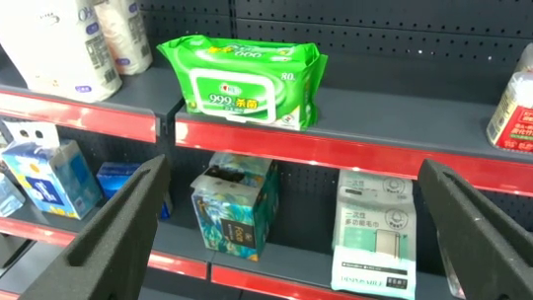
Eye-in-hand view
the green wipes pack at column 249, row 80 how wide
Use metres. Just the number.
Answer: 0.105
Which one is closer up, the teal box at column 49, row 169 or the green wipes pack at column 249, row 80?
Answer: green wipes pack
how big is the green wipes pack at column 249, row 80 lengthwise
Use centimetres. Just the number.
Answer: 18.3
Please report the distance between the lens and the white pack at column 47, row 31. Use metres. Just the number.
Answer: 0.432
